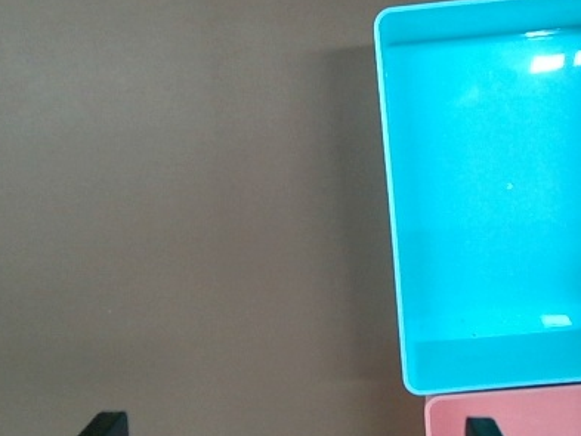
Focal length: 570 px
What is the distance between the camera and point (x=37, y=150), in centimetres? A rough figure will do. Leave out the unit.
59
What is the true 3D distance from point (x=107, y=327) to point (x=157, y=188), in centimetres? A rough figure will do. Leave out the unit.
16
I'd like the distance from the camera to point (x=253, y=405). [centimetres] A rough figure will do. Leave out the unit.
60
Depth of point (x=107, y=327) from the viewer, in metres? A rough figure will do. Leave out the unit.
0.61
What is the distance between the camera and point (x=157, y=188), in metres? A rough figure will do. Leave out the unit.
0.58
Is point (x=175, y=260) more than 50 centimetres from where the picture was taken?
yes
